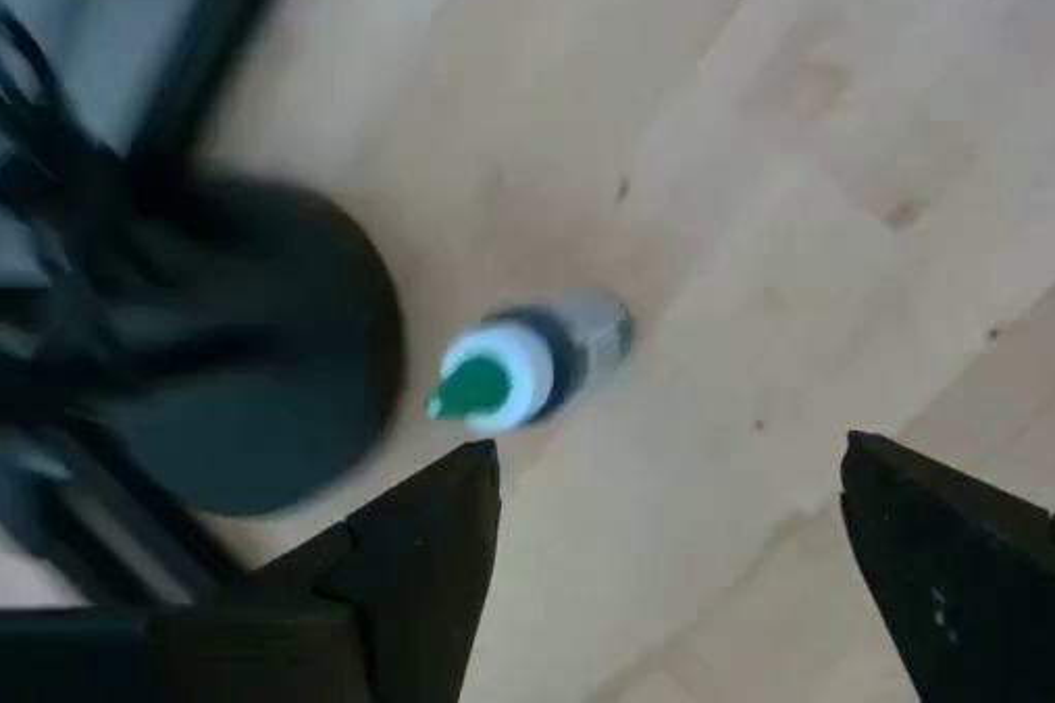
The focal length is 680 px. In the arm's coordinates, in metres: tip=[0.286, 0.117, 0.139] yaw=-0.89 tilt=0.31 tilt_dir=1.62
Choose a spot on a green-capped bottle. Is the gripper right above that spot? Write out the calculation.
Green-capped bottle: at (525, 362)
Going straight down, the gripper lands at: (732, 324)
Gap right in the picture ≈ -0.043 m
Gap up in the picture ≈ 0.003 m
Picture right, in the arm's axes = (cos(yaw), sin(yaw)) = (cos(-0.89), sin(-0.89)) = (0.629, -0.777)
Picture up, in the arm's axes = (-sin(yaw), cos(yaw)) = (0.777, 0.629)
Move = gap right * picture right + gap up * picture up = -0.043 * (0.629, -0.777) + 0.003 * (0.777, 0.629) = (-0.025, 0.035) m
New position = tip + move = (0.286, 0.117) + (-0.025, 0.035) = (0.261, 0.152) m
Distance to move = sqrt((-0.025)^2 + 0.035^2) = 0.043 m
Lined up (within 0.02 m)? 0.043 >= 0.02, so no
